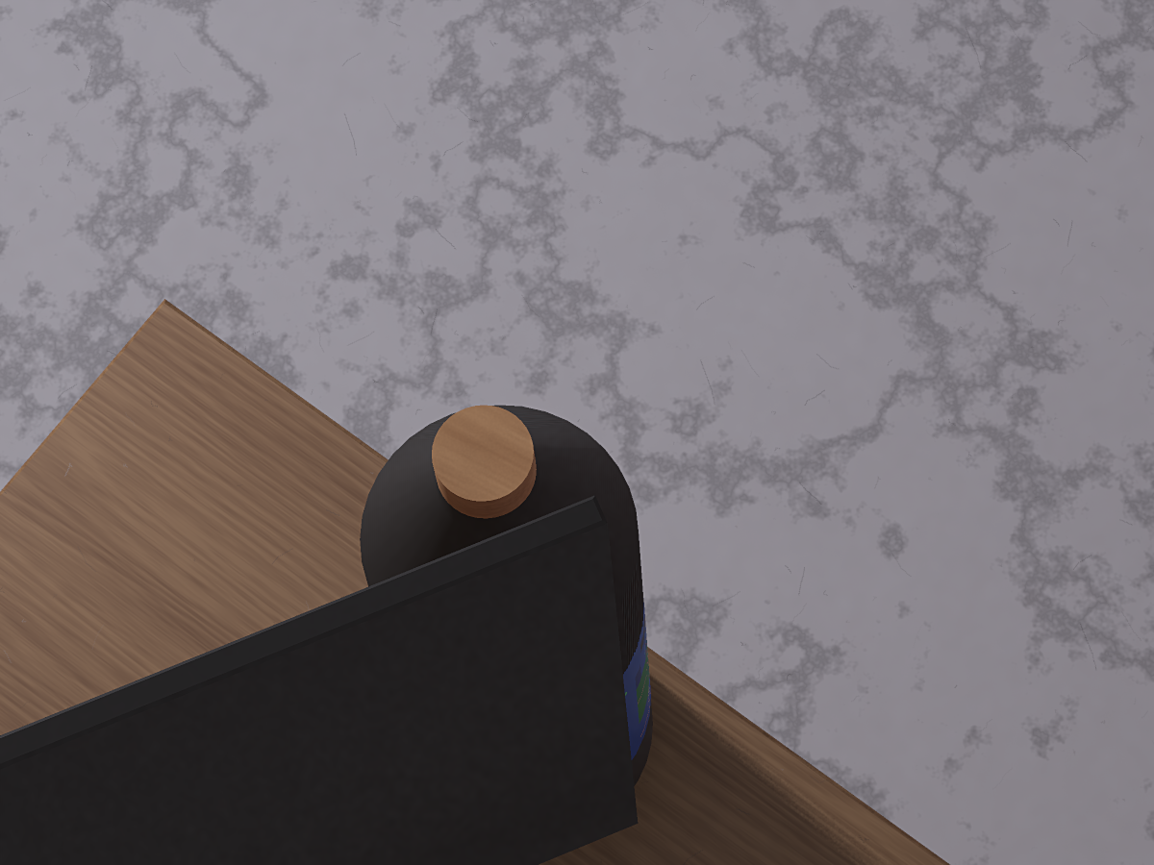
depth reading for the surface at (731, 84): 2.36 metres.
farther from lens, the surface at (887, 429) or the surface at (631, 821): The surface at (887, 429).
viewer distance to the surface at (678, 660): 2.22 metres.
the surface at (464, 292) distance from lens: 2.31 metres.
distance from camera to the surface at (822, 555): 2.24 metres.
the surface at (985, 460) camera depth: 2.26 metres.
